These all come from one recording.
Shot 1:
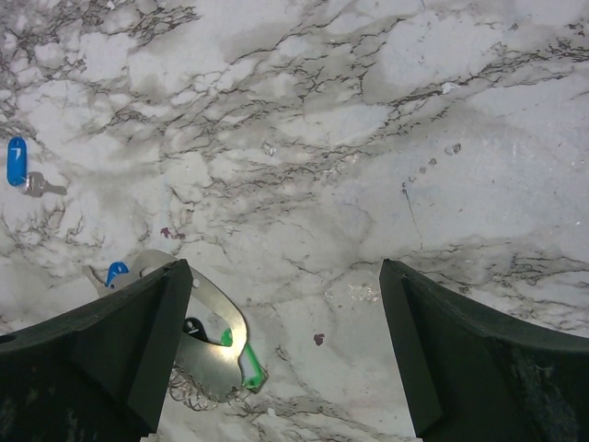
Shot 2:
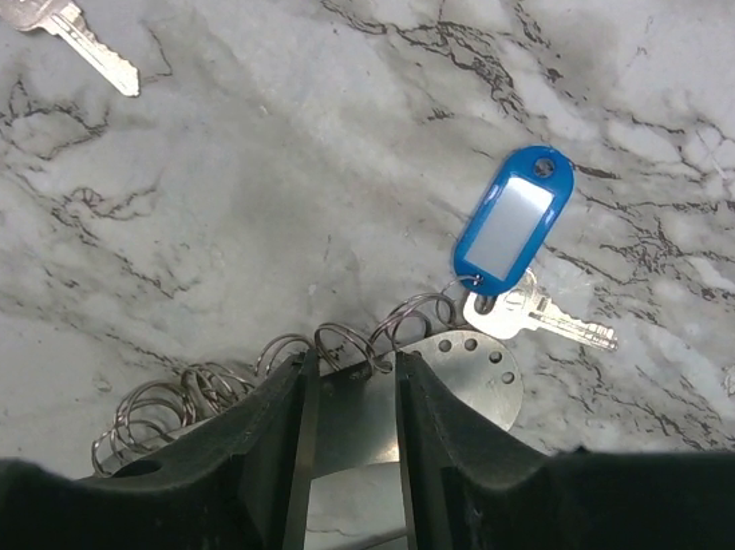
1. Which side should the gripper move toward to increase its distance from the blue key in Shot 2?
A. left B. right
A. left
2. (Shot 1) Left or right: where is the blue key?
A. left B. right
A. left
